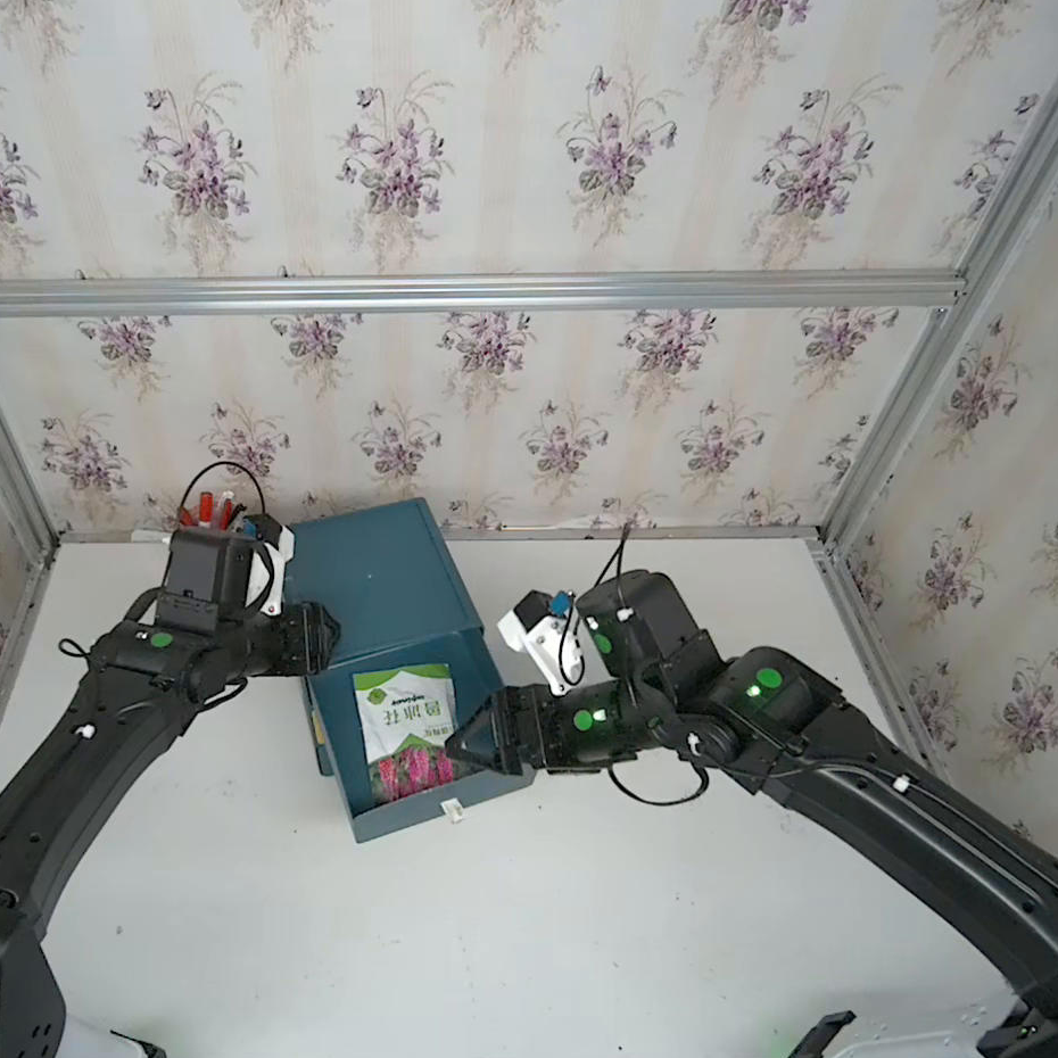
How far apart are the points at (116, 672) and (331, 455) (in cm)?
66.7
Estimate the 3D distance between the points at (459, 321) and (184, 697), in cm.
65.2
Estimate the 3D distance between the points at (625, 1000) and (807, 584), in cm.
66.5
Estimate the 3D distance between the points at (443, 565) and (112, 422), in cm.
52.7
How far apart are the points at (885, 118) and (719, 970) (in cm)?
88.4
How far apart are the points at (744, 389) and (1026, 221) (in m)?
0.326
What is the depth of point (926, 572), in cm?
108.2
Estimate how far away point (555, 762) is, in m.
0.623
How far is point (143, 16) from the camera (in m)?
0.778
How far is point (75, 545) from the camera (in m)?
1.243
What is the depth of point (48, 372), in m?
1.047
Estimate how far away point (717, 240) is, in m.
0.951
